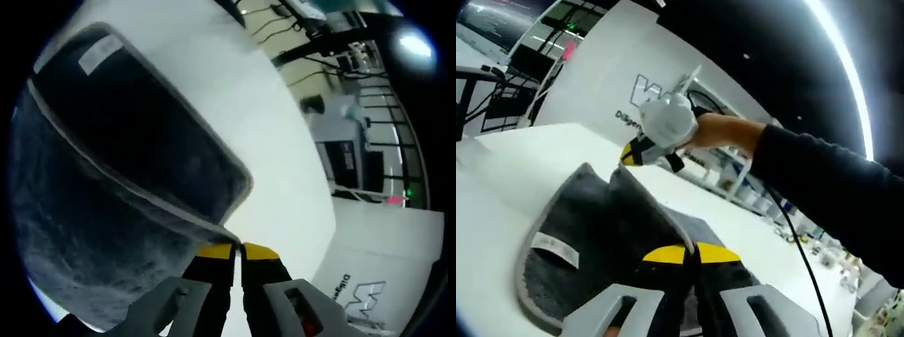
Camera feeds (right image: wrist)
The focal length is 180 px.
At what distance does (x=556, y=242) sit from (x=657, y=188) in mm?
491

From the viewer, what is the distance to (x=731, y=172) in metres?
3.367

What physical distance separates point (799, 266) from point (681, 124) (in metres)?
0.745

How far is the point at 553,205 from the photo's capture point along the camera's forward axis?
197mm

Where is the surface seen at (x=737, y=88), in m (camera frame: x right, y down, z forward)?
(1.059, -1.512, 2.959)

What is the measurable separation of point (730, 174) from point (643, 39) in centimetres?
290.0

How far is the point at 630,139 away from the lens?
261.6cm

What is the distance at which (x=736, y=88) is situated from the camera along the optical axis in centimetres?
295.1

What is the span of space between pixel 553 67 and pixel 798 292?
293.2cm

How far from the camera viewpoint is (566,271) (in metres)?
0.122

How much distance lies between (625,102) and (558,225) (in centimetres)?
258.8

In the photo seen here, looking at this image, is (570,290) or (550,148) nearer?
(570,290)

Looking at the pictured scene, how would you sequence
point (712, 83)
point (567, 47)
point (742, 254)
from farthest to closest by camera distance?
point (712, 83) > point (567, 47) > point (742, 254)

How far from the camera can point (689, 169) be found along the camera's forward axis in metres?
2.658

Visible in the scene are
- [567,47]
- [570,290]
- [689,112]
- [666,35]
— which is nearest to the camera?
[570,290]

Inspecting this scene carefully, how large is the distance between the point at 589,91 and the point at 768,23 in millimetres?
2571

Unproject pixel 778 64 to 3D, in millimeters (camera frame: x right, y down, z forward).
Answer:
(1468, -1579, 2017)

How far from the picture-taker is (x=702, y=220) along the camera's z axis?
1.647 ft

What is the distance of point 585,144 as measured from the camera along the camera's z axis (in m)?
0.596

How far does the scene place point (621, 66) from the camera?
2227 millimetres

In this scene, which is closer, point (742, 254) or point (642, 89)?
point (742, 254)

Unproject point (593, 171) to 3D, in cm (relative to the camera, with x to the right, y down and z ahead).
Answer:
(-20.1, 0.7, 37.8)
